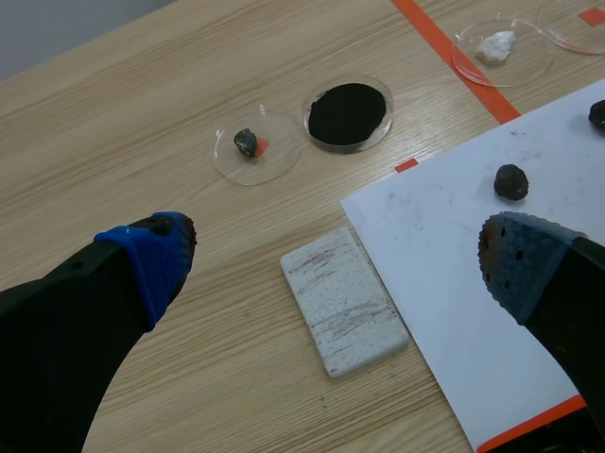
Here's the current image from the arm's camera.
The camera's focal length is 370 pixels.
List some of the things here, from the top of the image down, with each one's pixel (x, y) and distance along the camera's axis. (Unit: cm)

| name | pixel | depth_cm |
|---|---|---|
| white crystal rock | [493, 49] | 34.6 |
| clear petri dish | [531, 55] | 35.1 |
| black powder | [347, 114] | 35.8 |
| clear petri dish | [282, 141] | 36.4 |
| dark round rock | [245, 141] | 34.8 |
| dark round rock | [510, 181] | 28.5 |
| white paper sheet | [420, 226] | 30.1 |

